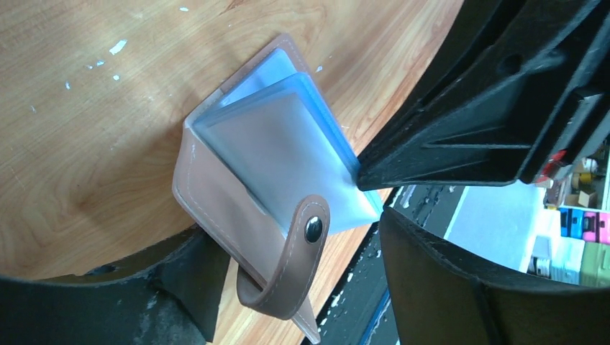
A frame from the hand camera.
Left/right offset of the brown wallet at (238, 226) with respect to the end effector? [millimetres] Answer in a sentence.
Lining my fingers up with the brown wallet at (238, 226) takes a sideways move of 26 mm left.

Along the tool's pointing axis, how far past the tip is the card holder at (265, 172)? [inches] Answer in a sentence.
Looking down the gripper's axis, the fingertips are behind the card holder at (265, 172) by 0.4 in.

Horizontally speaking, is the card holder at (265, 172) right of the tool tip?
no

